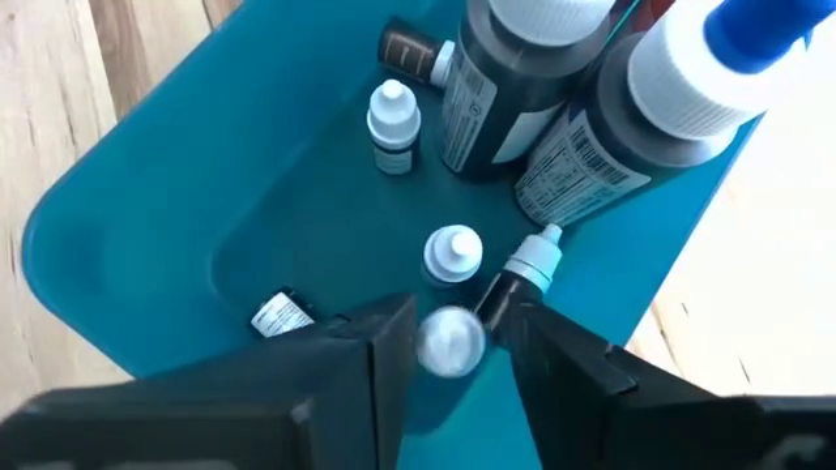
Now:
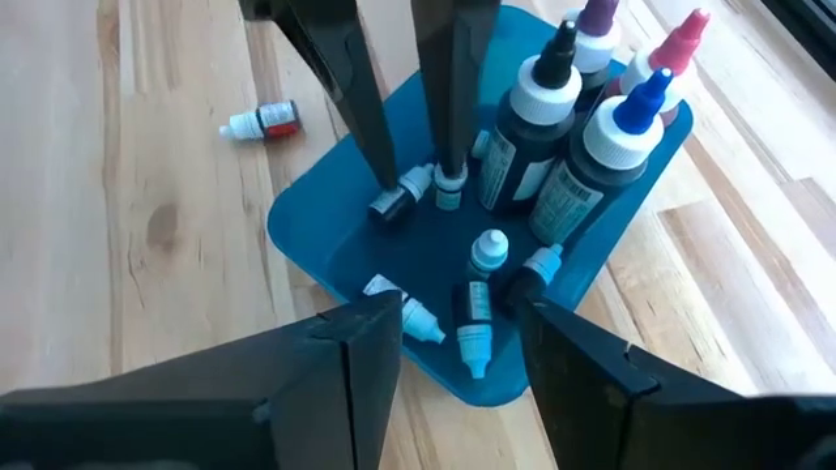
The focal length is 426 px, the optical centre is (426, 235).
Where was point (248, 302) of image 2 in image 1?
hidden
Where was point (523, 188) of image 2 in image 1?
[507, 148]
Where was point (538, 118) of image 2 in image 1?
[542, 31]
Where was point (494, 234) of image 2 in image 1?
[459, 240]
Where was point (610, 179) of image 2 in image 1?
[669, 156]
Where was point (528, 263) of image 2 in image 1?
[513, 264]
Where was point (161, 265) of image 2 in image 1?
out of view
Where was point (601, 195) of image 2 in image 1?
[646, 179]
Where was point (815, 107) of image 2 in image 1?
out of view
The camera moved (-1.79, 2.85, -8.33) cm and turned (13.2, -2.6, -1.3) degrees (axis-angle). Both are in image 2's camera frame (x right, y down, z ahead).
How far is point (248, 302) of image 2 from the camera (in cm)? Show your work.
Same point in image 1: hidden, so can't triangulate
Estimated depth: about 22.9 cm
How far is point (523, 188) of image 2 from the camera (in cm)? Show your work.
Same point in image 1: (507, 148)
Lens distortion: small
Without the rotation = (507, 148) rotated by (-13.2, 2.6, 1.3) degrees = (526, 249)
Shift in y = 249 - 188 = 61 px
Pixels from centre = 249 - 235 = 14 px
Depth = (focal length * move down - pixels from centre * move ahead) / shift = (426 * 2.85 - 14 * (-8.33)) / 61 = (1214.1 - (-116.62)) / 61 = 1330.72 / 61 = 21.8 cm
